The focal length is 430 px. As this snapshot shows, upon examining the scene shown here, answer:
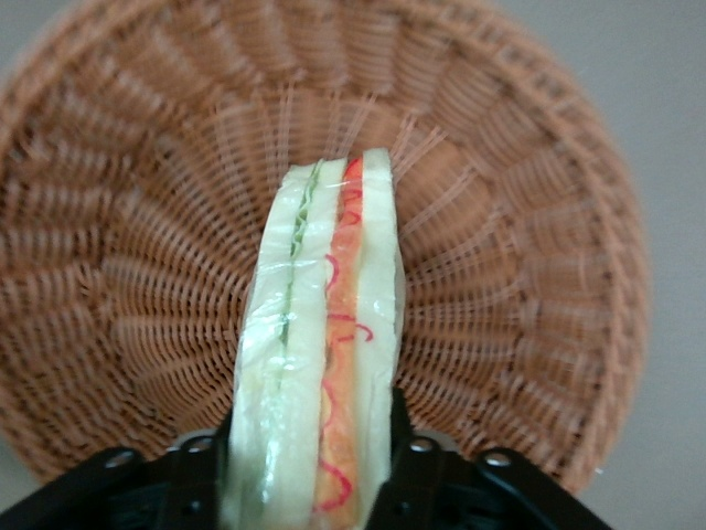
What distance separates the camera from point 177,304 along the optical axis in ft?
0.74

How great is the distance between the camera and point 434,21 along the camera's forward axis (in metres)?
0.16

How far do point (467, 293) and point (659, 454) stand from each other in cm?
14.9

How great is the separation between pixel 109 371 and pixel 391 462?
180mm

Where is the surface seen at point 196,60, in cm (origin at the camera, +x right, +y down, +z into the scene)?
(-6.8, -9.0, 18.1)

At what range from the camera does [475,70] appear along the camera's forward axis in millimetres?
163

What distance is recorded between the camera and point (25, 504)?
0.305 ft

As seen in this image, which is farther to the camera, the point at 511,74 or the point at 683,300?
the point at 683,300

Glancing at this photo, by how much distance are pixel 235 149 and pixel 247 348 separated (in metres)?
0.11

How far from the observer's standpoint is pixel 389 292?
14.1 cm

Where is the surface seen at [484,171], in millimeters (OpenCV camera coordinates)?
(59, -45, 195)

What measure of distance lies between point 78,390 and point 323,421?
169 millimetres

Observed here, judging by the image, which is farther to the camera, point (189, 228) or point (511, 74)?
point (189, 228)

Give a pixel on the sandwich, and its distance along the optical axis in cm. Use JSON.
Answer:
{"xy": [321, 343], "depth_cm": 13.1}

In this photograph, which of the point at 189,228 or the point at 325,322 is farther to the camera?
the point at 189,228

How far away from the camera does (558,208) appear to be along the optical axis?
178 mm

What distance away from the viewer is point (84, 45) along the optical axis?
0.537 ft

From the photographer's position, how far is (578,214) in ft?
0.56
